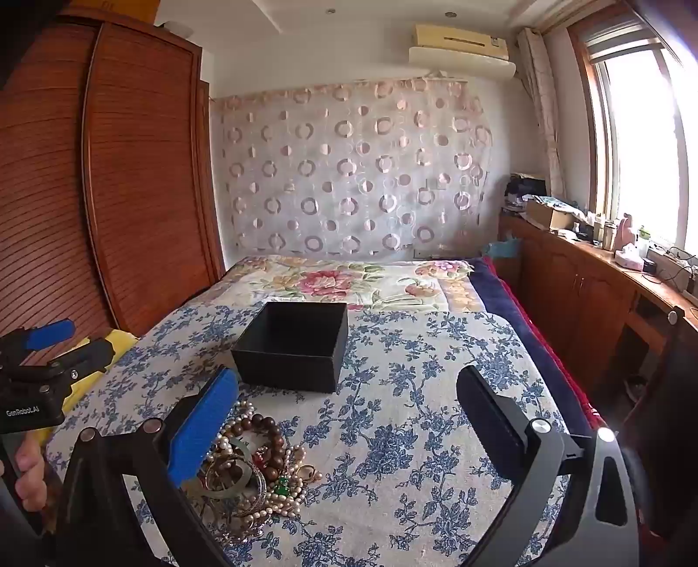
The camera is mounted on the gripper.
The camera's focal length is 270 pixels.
<question>Is it the spot at pixel (x=281, y=206) or the spot at pixel (x=327, y=320) that's closer to the camera?</question>
<answer>The spot at pixel (x=327, y=320).</answer>
<question>What's the distance to the spot at pixel (x=550, y=167) from the camera position?</question>
<answer>4.7 feet.</answer>
<question>At what distance from the camera does the spot at pixel (x=480, y=263) appear?</question>
<answer>4.6 feet.</answer>
<question>Report the depth value at the spot at pixel (x=169, y=350).</question>
<answer>1.3 feet.</answer>
